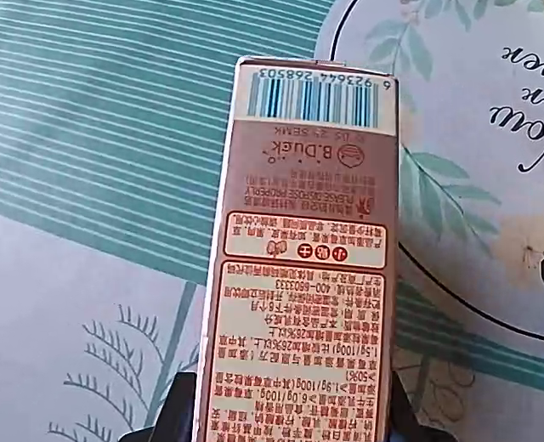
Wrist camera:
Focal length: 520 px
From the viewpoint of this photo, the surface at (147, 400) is 16.0 cm away.
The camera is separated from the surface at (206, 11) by 21.1 cm.
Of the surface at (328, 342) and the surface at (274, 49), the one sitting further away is the surface at (274, 49).
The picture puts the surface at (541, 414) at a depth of 16.1 cm.
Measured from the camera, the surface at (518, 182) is 19.0 cm away.
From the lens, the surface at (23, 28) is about 20.7 cm away.
